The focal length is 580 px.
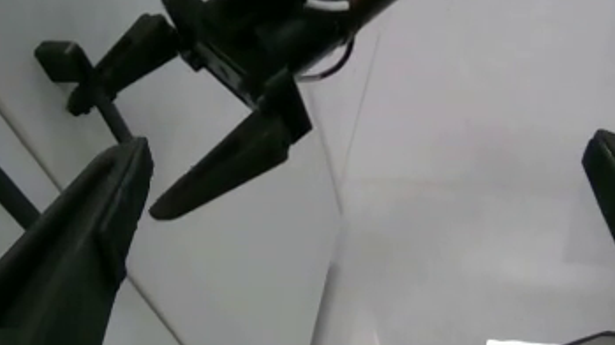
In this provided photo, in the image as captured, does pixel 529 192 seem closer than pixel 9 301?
No

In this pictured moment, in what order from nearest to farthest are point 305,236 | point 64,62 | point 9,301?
point 9,301 → point 64,62 → point 305,236

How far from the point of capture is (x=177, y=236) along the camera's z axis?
0.466m

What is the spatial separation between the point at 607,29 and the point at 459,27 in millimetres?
306

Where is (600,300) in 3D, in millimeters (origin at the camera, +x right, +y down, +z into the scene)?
(447, 196, 859)

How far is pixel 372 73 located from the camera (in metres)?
1.268

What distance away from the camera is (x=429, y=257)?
37.98 inches

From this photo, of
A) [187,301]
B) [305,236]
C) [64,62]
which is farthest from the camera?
[305,236]

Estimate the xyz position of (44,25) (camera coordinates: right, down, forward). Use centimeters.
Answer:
(-14.9, -8.3, 33.9)

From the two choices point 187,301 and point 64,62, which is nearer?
point 64,62

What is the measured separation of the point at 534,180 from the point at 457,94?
257 mm

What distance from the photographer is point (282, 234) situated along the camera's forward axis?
678mm

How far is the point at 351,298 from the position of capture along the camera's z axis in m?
0.950

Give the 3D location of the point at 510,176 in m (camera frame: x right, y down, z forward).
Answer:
(0.365, 0.009, 1.029)

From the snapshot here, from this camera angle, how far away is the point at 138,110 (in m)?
0.423

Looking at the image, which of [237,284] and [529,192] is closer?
[237,284]

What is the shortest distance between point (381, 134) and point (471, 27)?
1.186ft

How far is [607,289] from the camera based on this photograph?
867 millimetres

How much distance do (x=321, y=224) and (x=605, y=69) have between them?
0.712 meters

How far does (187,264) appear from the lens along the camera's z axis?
0.479 m

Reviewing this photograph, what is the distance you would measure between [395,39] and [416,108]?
0.227m

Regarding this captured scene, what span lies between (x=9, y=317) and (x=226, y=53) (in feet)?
0.767

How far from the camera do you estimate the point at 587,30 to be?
1.210 metres
